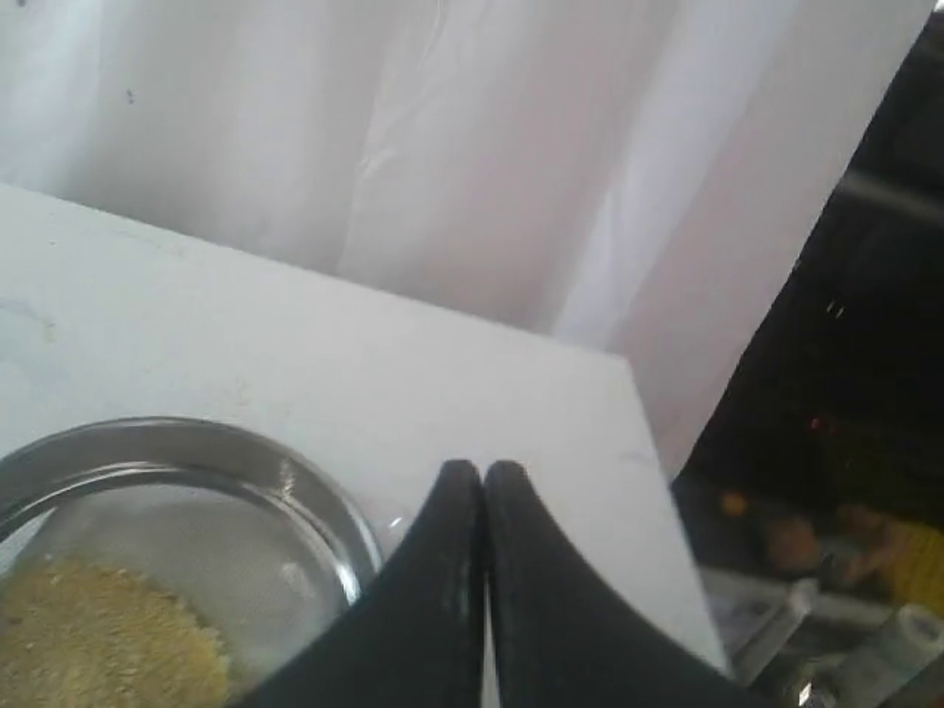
> To centre the sieve near (223, 472) in the frame, would a left or right pan of the camera help?
Left
> A stop to keep the sieve near (223, 472) from being dragged toward the gripper should go on which side of the sieve near (223, 472), left or right, in the camera's view?
Right
